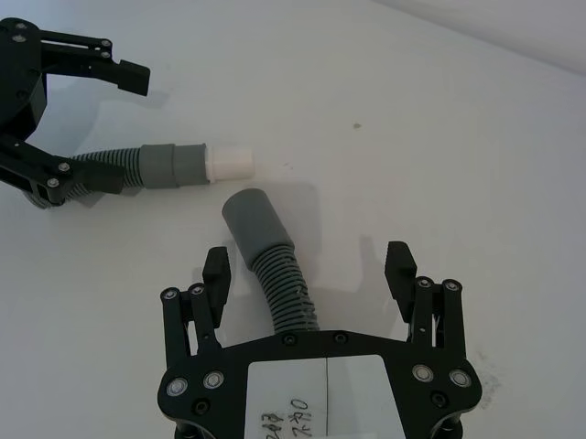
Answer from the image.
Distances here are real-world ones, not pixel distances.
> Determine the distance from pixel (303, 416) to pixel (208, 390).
About 2.8 centimeters.
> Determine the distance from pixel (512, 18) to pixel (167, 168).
About 28.2 centimeters.
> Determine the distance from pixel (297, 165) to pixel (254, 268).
About 7.9 centimeters.
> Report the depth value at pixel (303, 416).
Estimated at 9.1 centimeters.
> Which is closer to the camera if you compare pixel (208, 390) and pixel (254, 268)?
Pixel (208, 390) is nearer the lens.
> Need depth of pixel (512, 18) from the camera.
I'd say 27.6 centimeters.
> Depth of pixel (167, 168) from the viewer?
19.3 centimeters from the camera.
